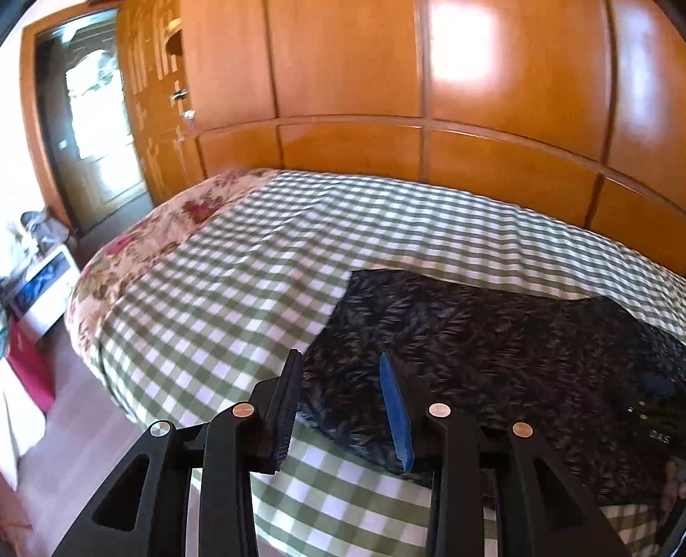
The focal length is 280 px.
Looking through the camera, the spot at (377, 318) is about 259 mm away.
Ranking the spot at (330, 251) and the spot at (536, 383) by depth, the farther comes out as the spot at (330, 251).
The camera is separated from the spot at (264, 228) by 453 mm.
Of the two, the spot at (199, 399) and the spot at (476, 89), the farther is the spot at (476, 89).
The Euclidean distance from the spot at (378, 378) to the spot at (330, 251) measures 212 mm.
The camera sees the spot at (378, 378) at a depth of 214 mm.
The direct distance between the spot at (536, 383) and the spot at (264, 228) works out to 432 mm.
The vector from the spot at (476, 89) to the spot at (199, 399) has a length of 656 mm.
